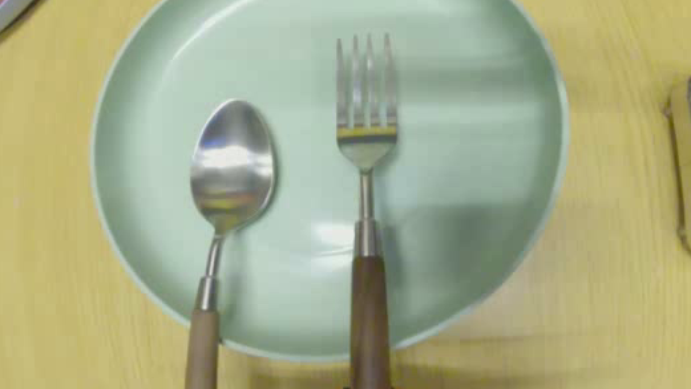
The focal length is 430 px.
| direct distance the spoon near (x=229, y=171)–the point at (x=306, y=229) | 4.2 cm. |
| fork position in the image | (x=368, y=118) |
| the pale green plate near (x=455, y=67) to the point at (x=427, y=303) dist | 11.6 cm. |
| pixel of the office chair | Not in view. |
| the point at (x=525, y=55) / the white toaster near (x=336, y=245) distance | No white toaster in this image. |
